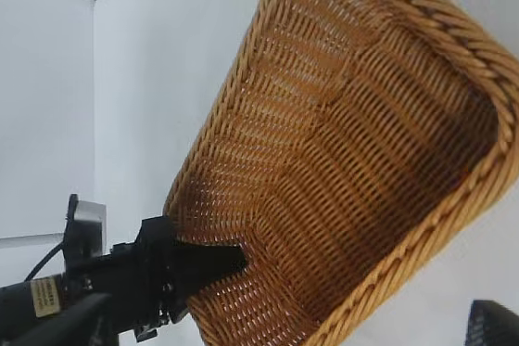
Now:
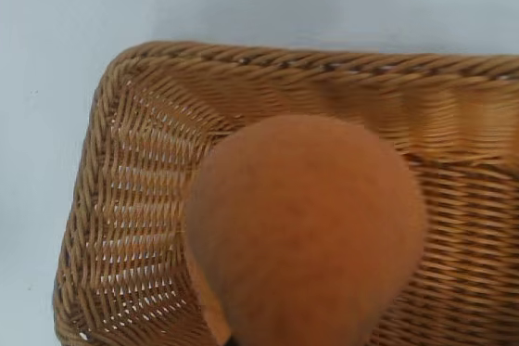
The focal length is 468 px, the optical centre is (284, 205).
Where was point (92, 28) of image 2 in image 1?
[203, 70]
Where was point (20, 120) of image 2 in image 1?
[173, 152]
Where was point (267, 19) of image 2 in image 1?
hidden
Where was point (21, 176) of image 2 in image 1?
hidden
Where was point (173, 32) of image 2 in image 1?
hidden
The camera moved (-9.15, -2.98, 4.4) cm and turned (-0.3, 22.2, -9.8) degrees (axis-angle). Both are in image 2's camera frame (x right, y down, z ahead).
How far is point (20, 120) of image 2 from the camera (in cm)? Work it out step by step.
Match in image 1: (173, 152)
Lens distortion: too large to triangulate
Depth ~ 47.0 cm
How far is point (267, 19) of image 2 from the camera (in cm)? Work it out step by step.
Match in image 1: hidden, so can't triangulate
Depth ~ 34.2 cm
